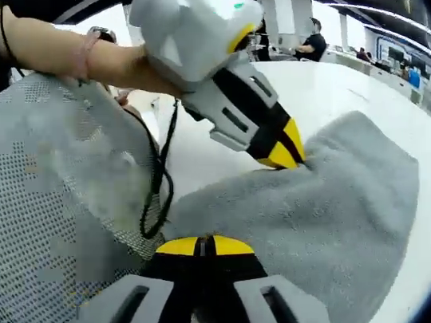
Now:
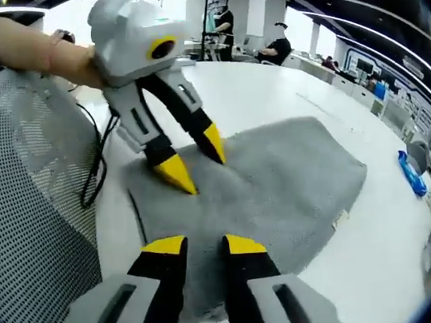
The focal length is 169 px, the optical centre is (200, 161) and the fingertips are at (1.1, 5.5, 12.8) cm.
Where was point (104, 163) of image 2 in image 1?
[170, 180]
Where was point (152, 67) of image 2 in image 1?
[226, 61]
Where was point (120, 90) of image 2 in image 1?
[197, 91]
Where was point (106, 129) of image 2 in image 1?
[164, 140]
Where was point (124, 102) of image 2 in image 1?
[210, 103]
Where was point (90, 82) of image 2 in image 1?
[148, 86]
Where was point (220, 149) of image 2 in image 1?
[300, 147]
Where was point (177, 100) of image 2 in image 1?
[251, 94]
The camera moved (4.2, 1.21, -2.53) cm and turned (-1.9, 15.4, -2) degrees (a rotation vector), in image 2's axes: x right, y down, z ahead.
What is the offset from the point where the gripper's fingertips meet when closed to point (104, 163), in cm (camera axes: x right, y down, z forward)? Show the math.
In image 1: (170, 180)
Lens distortion: too large to triangulate
Depth by eye: about 20.5 cm
Right of the camera: about -13.1 cm
Down from the camera: about 0.3 cm
From the fingertips = (right, down, depth) - fingertips = (-13.1, 0.3, 20.5) - (1.1, 5.5, 12.8) = (-14.2, -5.2, 7.7) cm
Would closing now pinch that exact spot? no
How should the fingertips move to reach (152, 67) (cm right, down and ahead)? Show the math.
In image 1: (226, 61)
Lens distortion: too large to triangulate
Depth by eye: about 13.7 cm
Right of the camera: about -4.6 cm
Down from the camera: about -8.9 cm
From the fingertips = (right, down, depth) - fingertips = (-4.6, -8.9, 13.7) - (1.1, 5.5, 12.8) = (-5.7, -14.4, 0.9) cm
Would closing now pinch that exact spot? no
